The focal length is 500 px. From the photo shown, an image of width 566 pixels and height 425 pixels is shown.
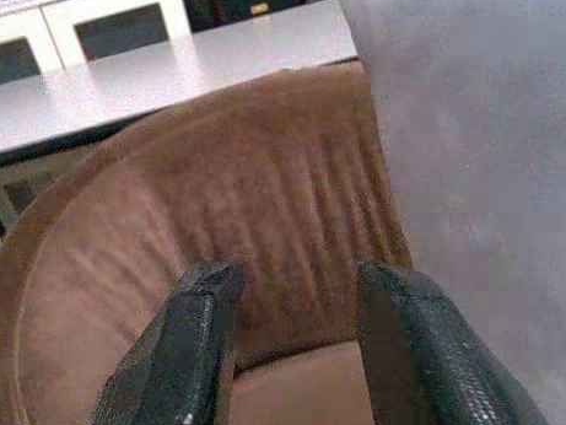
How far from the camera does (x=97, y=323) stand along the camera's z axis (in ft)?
1.811

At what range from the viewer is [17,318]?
0.505 meters

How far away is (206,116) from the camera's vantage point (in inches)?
26.55

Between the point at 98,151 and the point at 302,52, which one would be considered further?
the point at 302,52

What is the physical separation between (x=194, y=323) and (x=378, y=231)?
2.019ft

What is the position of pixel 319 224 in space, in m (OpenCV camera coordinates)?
(0.049, 0.017, 0.669)

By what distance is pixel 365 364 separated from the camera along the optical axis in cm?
9.8

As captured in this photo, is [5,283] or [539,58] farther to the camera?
[5,283]

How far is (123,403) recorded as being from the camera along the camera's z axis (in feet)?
0.199

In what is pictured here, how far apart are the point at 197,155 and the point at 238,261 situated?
0.492ft

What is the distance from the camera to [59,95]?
0.948m

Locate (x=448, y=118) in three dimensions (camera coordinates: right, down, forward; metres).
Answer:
(0.093, -0.053, 0.288)

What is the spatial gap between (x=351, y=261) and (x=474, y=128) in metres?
0.419

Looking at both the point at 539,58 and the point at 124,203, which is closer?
the point at 539,58

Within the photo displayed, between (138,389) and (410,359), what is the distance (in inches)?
1.45

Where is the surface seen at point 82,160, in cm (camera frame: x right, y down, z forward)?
(-26.6, -6.9, 65.2)

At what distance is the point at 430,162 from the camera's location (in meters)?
0.301

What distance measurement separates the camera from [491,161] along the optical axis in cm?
26.8

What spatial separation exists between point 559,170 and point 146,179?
50.2cm

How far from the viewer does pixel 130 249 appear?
0.602 metres

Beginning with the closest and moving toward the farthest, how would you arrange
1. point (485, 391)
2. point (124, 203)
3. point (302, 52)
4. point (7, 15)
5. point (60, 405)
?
point (485, 391) < point (60, 405) < point (124, 203) < point (302, 52) < point (7, 15)

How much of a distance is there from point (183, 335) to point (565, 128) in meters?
0.216

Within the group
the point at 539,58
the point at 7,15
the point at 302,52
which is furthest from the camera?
the point at 7,15
